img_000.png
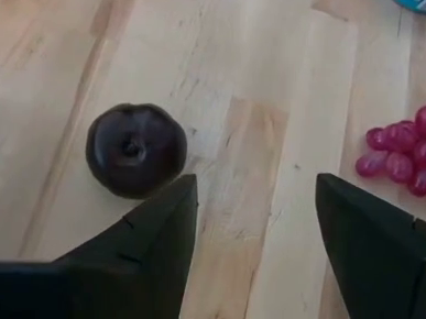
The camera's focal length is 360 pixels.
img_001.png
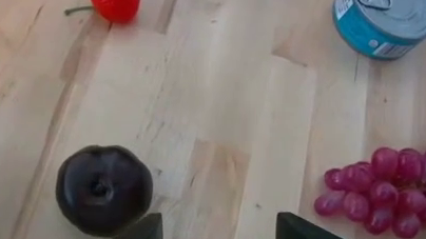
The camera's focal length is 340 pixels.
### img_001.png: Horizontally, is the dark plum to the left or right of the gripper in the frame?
left

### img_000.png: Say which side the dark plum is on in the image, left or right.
left

